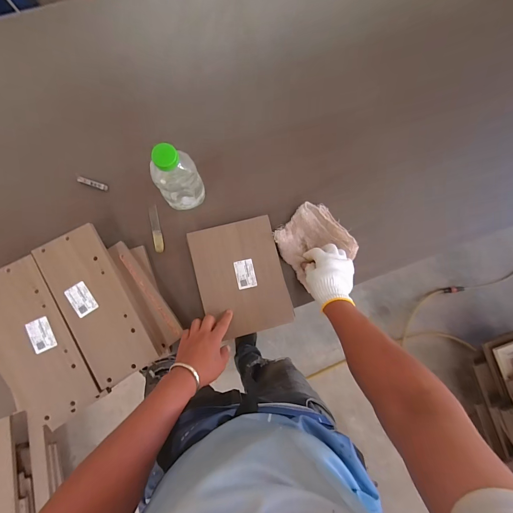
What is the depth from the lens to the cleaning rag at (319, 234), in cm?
65.6
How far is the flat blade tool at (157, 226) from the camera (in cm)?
65.4
